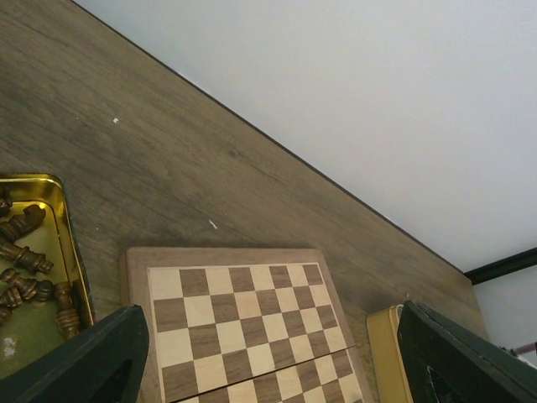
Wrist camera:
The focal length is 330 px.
How far ahead along the tool axis is the board at (239, 318) from the TCP? Reply in plain English.
Looking down the gripper's axis, the fingertips are behind the board at (239, 318) by 20 centimeters.
left shift needed to align gripper with the gold tin at (30, 335)? (Y/N)
Y.
Up or down in the image to point at the gold tin at (30, 335)? Reply in plain English.
In image space, the end effector points at the gold tin at (30, 335) after moving down.
Which way must you shift to be aligned with the board at (239, 318): left or right? Reply in plain English.
Horizontally, the board at (239, 318) is offset from the gripper to the left.
